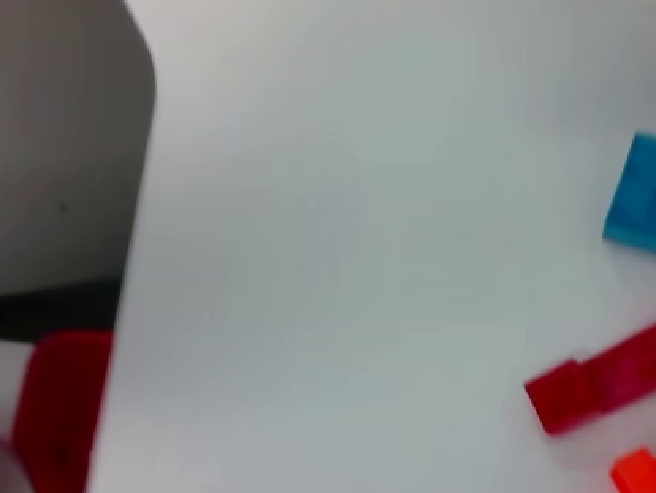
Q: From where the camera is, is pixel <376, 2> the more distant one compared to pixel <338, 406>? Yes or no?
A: yes
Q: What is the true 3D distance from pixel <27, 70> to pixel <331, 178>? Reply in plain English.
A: Straight line: 487 millimeters.
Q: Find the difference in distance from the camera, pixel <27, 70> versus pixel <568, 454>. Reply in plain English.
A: Just about 469 millimeters.
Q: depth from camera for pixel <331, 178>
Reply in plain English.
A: Close to 303 millimeters.
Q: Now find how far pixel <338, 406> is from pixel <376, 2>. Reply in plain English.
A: approx 137 millimeters
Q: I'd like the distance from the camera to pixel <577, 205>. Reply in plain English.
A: I'd estimate 285 millimeters.
